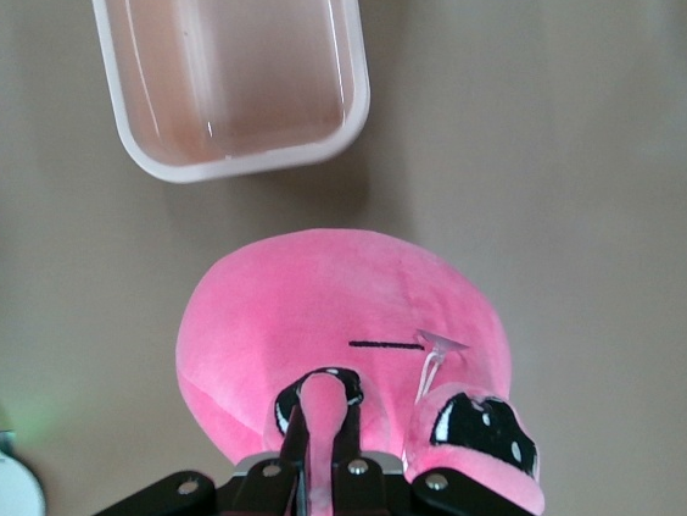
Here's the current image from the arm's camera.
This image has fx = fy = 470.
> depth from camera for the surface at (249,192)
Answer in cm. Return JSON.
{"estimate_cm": 57.4}
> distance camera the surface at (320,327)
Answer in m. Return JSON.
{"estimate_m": 0.213}
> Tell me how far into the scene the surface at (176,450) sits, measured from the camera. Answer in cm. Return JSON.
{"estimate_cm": 62.2}
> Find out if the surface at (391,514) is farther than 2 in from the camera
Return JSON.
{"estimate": true}
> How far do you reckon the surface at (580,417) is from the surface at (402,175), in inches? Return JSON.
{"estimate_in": 14.2}
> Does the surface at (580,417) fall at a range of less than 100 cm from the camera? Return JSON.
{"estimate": true}
